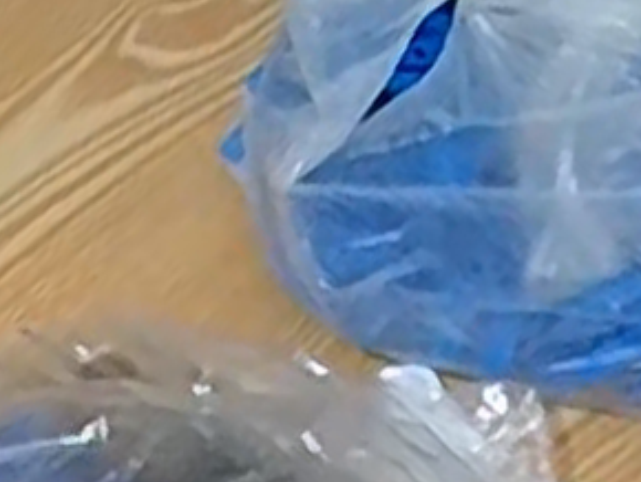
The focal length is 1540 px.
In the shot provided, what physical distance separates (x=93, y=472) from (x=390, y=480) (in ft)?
0.29

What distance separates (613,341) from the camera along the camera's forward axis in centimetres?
48.8

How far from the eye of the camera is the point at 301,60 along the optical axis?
476 mm

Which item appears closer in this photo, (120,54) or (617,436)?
(617,436)

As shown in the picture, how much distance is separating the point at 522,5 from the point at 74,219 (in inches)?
6.71

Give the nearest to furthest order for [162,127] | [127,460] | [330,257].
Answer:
[127,460]
[330,257]
[162,127]

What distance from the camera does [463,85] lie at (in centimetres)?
49.2

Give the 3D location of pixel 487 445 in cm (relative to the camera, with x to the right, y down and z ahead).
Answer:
(4.9, 6.1, 47.2)

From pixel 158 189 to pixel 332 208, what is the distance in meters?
0.12

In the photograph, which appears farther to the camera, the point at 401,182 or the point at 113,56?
the point at 113,56

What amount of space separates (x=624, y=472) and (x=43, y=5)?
284 mm

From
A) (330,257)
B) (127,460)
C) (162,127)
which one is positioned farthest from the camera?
(162,127)

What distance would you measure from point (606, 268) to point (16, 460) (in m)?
0.19

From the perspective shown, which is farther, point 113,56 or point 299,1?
point 113,56

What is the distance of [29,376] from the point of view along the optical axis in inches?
19.41

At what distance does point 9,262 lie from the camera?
524mm

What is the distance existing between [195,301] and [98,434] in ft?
0.40

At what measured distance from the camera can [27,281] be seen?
520 mm

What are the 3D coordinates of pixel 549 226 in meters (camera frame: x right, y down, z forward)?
(0.069, -0.005, 0.478)

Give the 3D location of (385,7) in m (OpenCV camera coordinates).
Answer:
(0.020, -0.072, 0.481)

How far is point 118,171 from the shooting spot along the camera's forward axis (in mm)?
558

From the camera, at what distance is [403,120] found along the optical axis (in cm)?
47.3

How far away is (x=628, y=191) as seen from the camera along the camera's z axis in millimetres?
489
